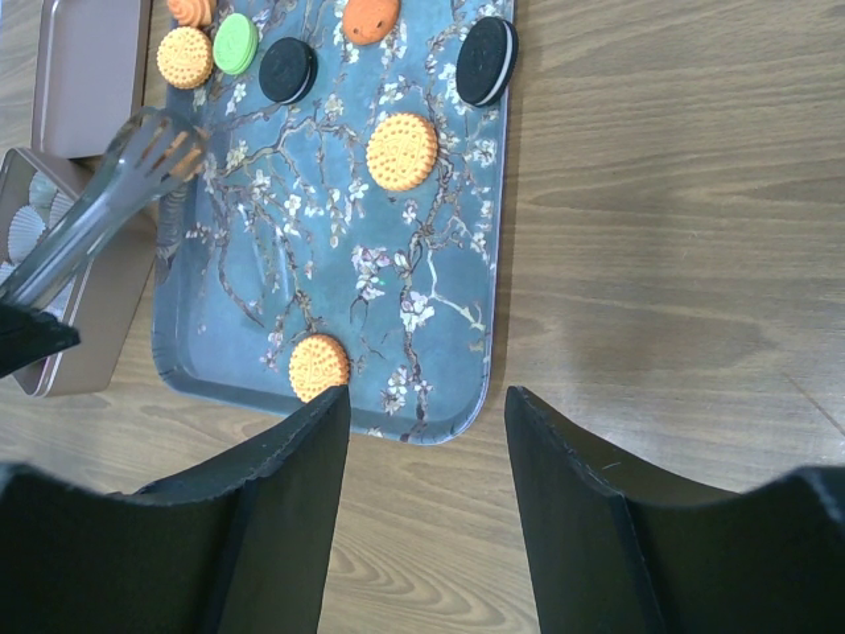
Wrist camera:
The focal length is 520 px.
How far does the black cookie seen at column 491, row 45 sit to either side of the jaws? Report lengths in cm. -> Roughly 3.6 cm right for the black cookie seen at column 491, row 45.
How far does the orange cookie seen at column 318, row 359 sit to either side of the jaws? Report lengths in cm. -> Roughly 7.2 cm left for the orange cookie seen at column 318, row 359.
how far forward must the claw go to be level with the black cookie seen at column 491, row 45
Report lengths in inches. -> About 8.3 in.
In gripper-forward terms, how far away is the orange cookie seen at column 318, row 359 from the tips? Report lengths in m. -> I'd say 0.117 m.
